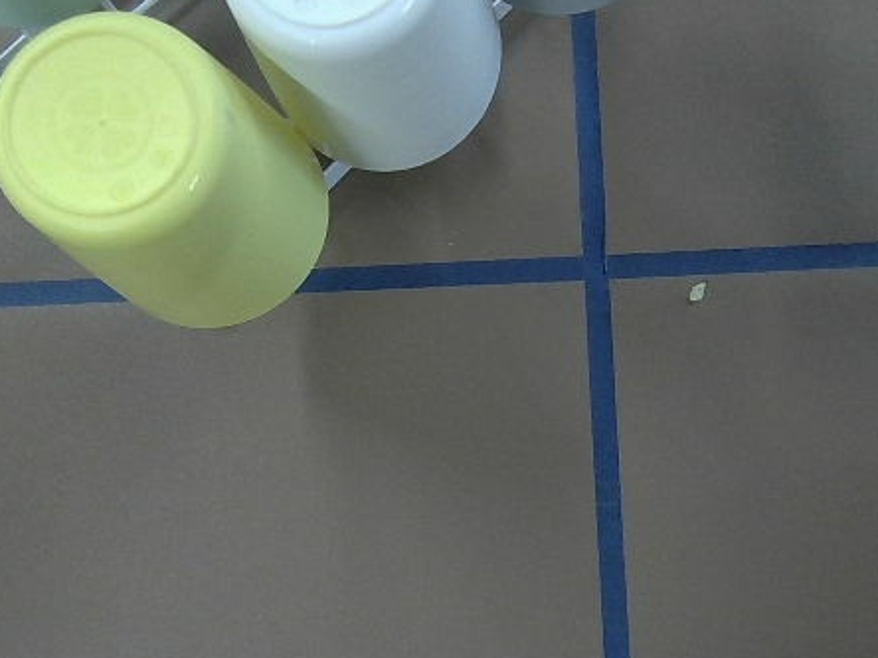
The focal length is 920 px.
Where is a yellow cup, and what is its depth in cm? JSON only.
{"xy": [133, 149], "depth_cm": 21.0}
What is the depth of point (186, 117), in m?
0.21
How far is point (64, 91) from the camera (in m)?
0.21
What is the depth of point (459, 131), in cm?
28.4
